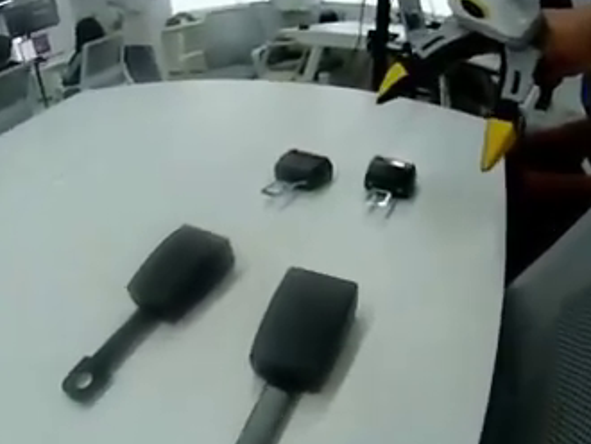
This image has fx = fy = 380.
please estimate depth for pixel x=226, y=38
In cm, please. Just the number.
249.2

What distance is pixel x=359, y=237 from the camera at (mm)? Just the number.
326

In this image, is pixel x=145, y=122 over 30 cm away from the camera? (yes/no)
Yes

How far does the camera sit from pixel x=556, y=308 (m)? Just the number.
0.216

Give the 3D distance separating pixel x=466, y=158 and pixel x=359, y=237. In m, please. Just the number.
0.258

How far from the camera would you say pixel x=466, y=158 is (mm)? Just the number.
480

